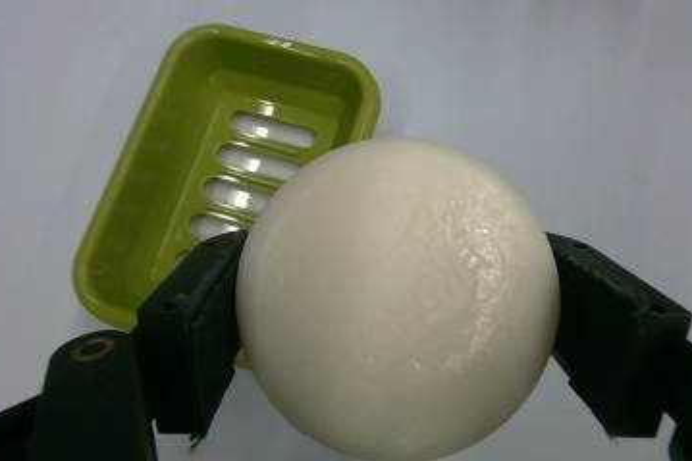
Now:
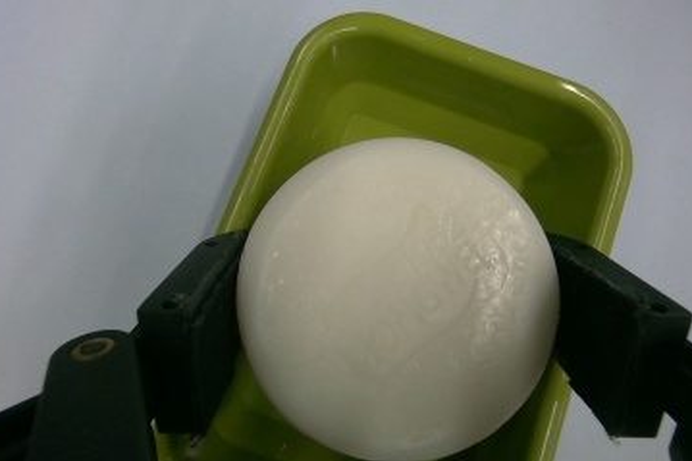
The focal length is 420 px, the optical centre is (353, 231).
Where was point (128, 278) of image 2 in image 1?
[78, 218]
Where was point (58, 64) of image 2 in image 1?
[31, 84]
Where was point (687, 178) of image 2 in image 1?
[472, 117]
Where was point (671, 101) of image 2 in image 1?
[459, 65]
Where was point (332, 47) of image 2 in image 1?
[189, 49]
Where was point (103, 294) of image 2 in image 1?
[61, 230]
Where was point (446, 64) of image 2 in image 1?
[265, 50]
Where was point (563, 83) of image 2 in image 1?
[337, 53]
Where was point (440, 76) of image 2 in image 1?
[265, 59]
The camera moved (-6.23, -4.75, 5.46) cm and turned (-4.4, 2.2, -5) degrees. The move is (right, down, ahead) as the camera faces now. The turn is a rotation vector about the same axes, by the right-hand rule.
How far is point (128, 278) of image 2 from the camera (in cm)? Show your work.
In image 1: (78, 218)
Lens distortion: small
Corrected for the turn = (78, 218) rotated by (4.4, -2.2, 5) degrees = (56, 159)
Shift in y = 159 - 278 = -119 px
Pixels from centre = 159 - 231 = -72 px
Depth = (focal length · move down - pixels from centre · move ahead) / shift = (420 · (-4.75) - (-72) · 5.46) / (-119) = (-1995 - (-393.12)) / (-119) = -1601.88 / (-119) = 13.5 cm
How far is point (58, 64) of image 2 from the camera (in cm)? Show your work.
In image 1: (31, 84)
Lens distortion: small
Corrected for the turn = (31, 84) rotated by (4.4, -2.2, 5) degrees = (10, 11)
Shift in y = 11 - 64 = -53 px
Pixels from centre = 11 - 231 = -220 px
Depth = (focal length · move down - pixels from centre · move ahead) / shift = (420 · (-4.75) - (-220) · 5.46) / (-53) = (-1995 - (-1201.2)) / (-53) = -793.8 / (-53) = 15.0 cm
